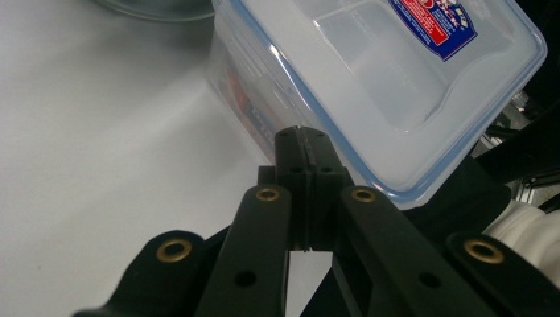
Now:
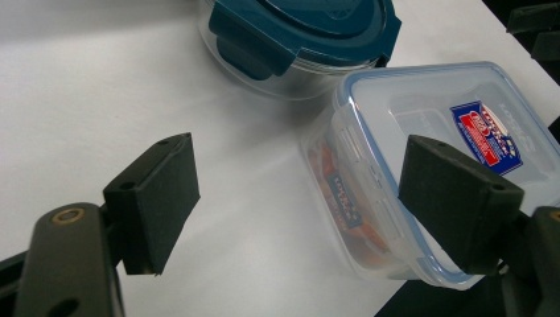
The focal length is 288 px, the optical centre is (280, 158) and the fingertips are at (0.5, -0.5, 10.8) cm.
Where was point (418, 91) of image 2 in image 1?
out of view
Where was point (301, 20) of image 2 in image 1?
out of view
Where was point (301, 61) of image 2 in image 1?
out of view
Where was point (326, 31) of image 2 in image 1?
out of view
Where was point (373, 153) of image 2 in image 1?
[279, 64]
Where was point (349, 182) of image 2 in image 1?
[262, 109]
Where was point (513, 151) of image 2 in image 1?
[464, 21]
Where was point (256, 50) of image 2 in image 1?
out of view
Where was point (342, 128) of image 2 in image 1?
[230, 38]
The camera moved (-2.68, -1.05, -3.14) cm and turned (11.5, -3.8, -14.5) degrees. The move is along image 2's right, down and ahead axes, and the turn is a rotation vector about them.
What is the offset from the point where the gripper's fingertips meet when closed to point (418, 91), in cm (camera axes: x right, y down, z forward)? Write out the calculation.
In image 1: out of view, so can't triangulate
Estimated depth ≈ 18.4 cm
Right of the camera = (x - centre x) * depth / focal length = (418 - 280) * 18.4 / 288 = 8.8 cm
Down from the camera = (y - centre y) * depth / focal length = (91 - 158) * 18.4 / 288 = -4.3 cm
From the fingertips = (right, down, depth) - fingertips = (8.8, -4.3, 18.4) - (0.5, -0.5, 10.8) = (8.3, -3.8, 7.6) cm
Between the fingers? no
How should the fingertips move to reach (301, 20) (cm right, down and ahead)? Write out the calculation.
In image 1: out of view, so can't triangulate
Estimated depth ≈ 16.4 cm
Right of the camera = (x - centre x) * depth / focal length = (301 - 280) * 16.4 / 288 = 1.2 cm
Down from the camera = (y - centre y) * depth / focal length = (20 - 158) * 16.4 / 288 = -7.9 cm
From the fingertips = (right, down, depth) - fingertips = (1.2, -7.9, 16.4) - (0.5, -0.5, 10.8) = (0.7, -7.4, 5.6) cm
Between the fingers? no
